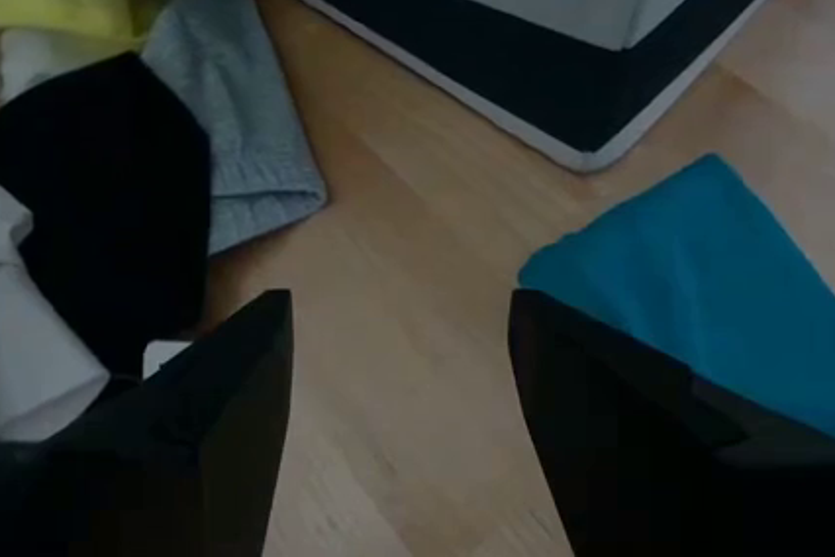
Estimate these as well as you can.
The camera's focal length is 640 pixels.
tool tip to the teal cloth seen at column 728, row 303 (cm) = 14
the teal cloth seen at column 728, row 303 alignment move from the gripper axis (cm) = 11 right, then 4 down
